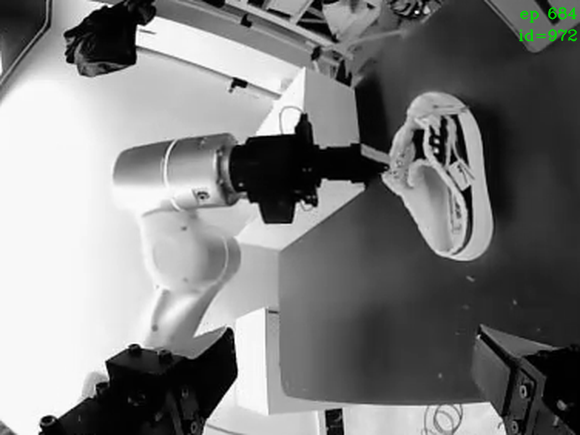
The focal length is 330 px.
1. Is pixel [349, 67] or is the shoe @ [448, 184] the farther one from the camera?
pixel [349, 67]
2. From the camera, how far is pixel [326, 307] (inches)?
25.4 inches
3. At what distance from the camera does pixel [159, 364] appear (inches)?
3.1 inches
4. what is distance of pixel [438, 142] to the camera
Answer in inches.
13.9 inches
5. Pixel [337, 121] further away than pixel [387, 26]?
no
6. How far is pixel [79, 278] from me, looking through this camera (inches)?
52.6 inches
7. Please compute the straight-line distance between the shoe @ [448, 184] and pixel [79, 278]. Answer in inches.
63.7 inches
